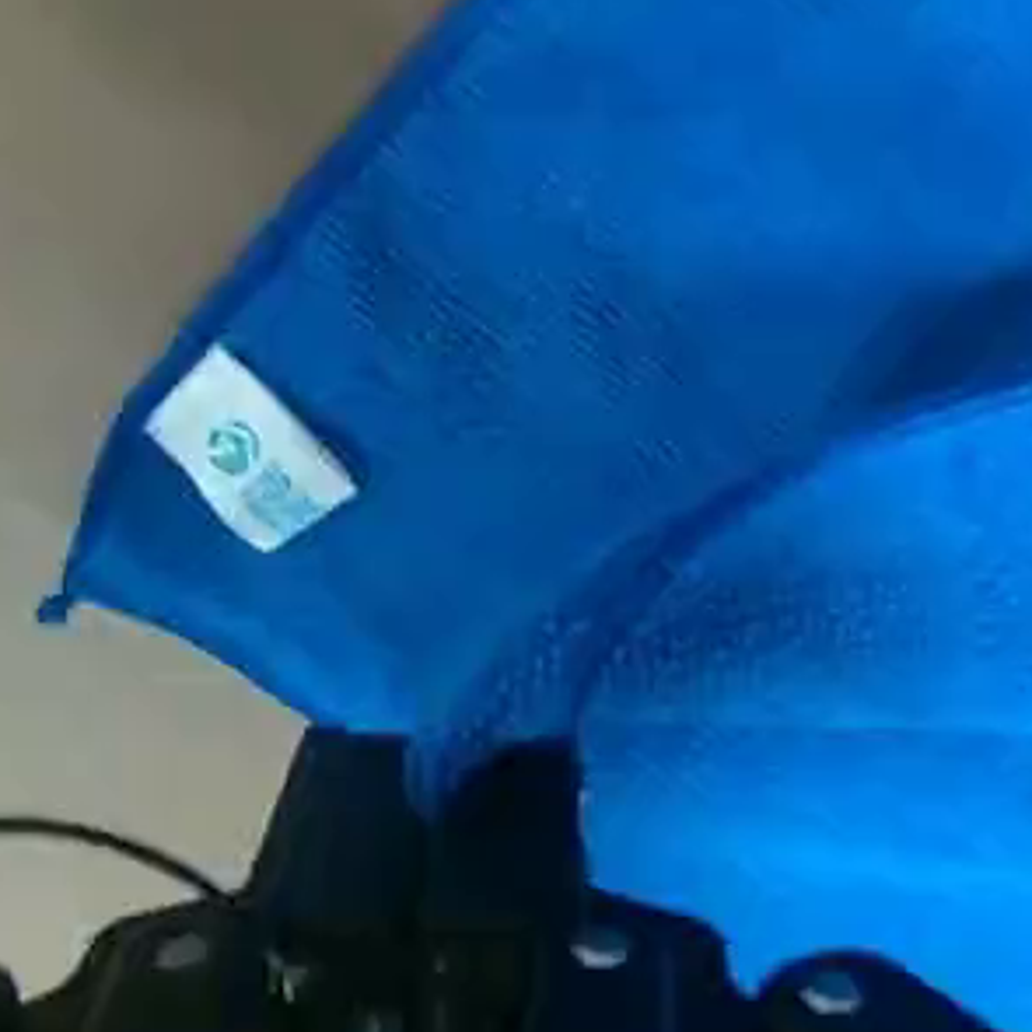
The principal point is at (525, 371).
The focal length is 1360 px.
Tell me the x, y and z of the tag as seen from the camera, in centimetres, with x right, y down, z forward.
-4.7, 1.4, 23.1
